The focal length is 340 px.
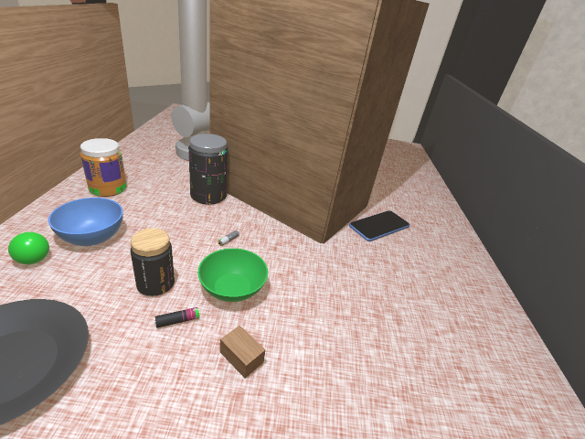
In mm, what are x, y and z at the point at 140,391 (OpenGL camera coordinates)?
(-200, -226, -443)

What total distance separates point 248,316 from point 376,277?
0.279 meters

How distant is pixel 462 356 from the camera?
1.835ft

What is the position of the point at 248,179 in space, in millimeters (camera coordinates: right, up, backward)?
(-107, 96, -814)

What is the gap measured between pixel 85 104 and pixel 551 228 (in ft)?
4.476

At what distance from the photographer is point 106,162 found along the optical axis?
74.7 cm

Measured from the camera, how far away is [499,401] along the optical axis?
50.1 cm

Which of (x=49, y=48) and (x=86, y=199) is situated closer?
(x=86, y=199)

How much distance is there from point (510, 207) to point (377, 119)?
36.8 cm

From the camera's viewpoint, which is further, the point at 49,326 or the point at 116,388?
the point at 49,326

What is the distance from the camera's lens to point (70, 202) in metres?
0.670

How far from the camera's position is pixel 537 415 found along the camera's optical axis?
0.491 m

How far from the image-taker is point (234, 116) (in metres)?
0.759

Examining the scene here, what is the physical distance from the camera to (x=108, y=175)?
764 millimetres

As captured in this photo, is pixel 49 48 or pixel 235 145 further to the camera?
pixel 49 48

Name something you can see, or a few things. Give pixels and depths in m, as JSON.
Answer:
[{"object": "jar", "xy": [152, 262], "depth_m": 0.526}, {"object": "bowl", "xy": [232, 274], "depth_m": 0.635}]

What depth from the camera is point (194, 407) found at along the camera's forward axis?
1.432 ft

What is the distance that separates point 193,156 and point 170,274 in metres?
0.301
